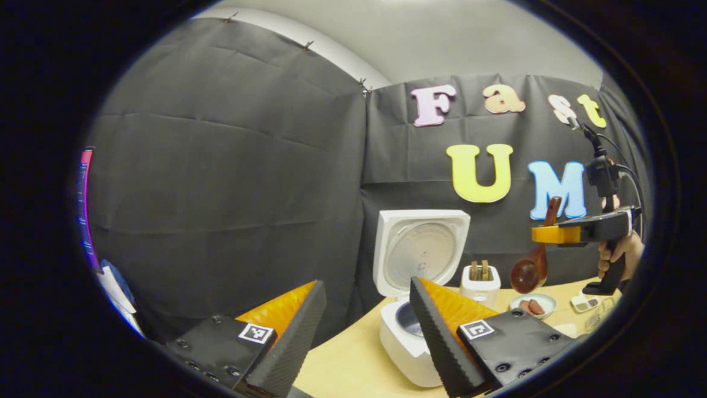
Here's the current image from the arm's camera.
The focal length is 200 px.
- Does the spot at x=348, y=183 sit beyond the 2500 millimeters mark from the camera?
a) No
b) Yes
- a
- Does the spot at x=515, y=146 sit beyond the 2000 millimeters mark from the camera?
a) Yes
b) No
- b
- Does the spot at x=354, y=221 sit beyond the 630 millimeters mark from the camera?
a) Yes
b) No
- a
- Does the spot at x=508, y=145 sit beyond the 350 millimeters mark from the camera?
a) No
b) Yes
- b
